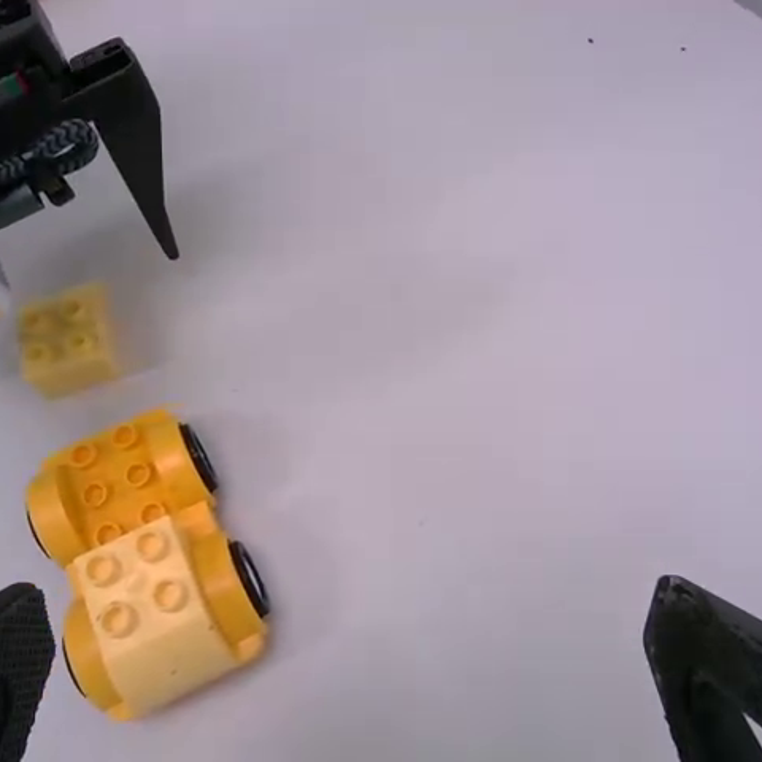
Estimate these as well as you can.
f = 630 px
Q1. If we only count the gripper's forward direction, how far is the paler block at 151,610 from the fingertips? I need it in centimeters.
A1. Looks like 6.2 centimeters.

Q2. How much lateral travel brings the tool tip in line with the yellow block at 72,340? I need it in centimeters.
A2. It comes to 10.8 centimeters left.

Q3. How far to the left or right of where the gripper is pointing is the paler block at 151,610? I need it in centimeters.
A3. My estimate is 5.6 centimeters left.

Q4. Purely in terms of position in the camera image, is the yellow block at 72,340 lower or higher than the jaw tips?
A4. The yellow block at 72,340 is higher in the camera image.

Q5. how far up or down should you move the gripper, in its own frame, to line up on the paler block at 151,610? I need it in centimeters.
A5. Go 6.2 centimeters down.

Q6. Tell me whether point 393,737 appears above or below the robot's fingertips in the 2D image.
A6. Point 393,737 appears below the robot's fingertips in the 2D image.

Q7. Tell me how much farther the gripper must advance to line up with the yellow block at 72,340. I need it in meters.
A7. About 0.158 meters along the axis.

